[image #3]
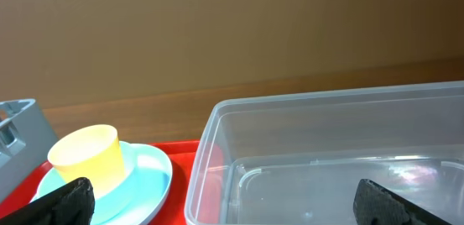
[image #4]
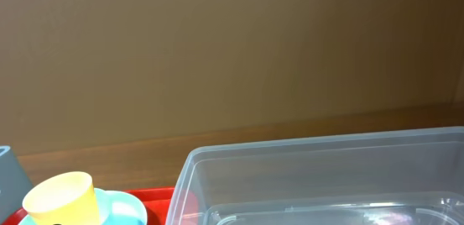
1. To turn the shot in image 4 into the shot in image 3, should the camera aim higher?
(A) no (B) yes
A
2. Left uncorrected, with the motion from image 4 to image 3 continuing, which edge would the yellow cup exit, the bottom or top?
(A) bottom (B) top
B
